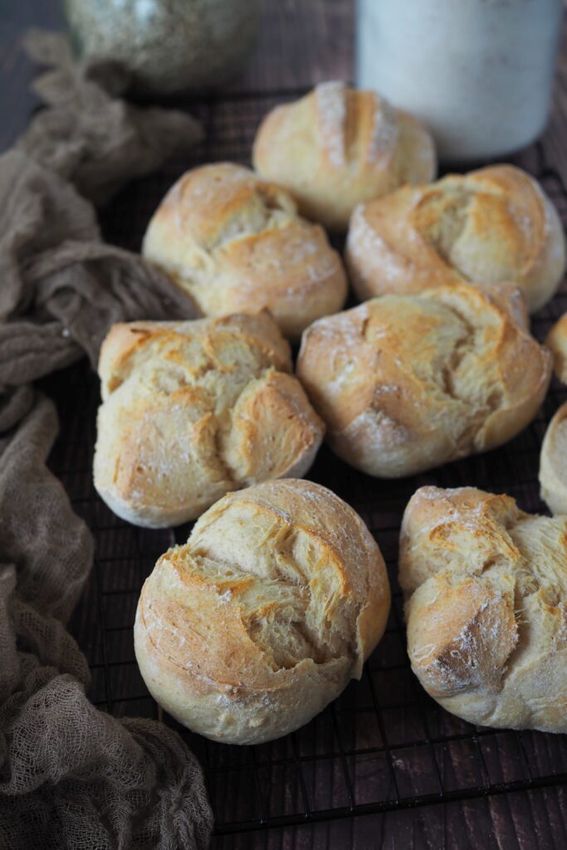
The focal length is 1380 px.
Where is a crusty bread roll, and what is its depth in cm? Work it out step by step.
Location: (261, 612)
Endpoints: (175, 716), (349, 507)
Span in the image = sqrt((349 - 175)^2 + (716 - 507)^2) = 272 px
True span: about 9.2 cm
Distance from the camera = focal length * true span / span in the image = 1380 * 9.2 / 272 = 46.7 cm
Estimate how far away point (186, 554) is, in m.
0.479
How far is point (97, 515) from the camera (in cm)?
56.1
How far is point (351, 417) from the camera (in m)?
0.539
